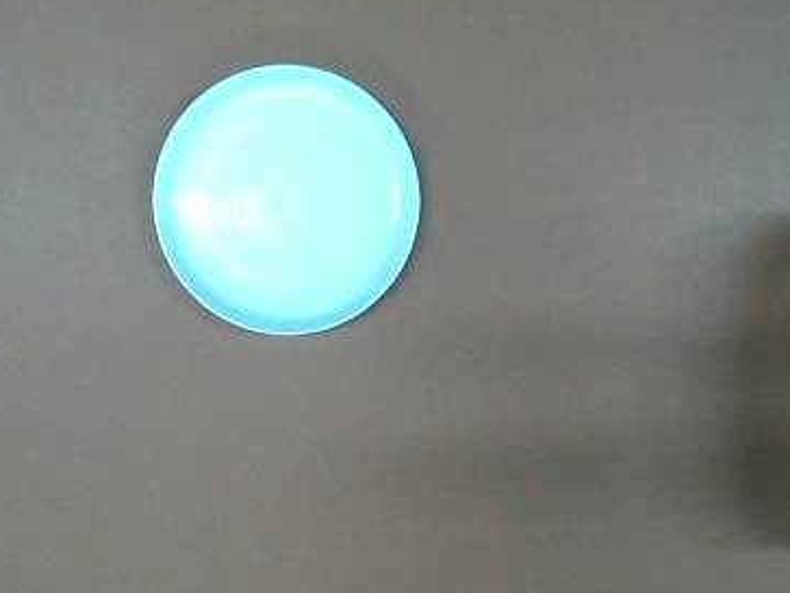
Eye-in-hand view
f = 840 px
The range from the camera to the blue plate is 59.4cm.
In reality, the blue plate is 18.6cm wide.
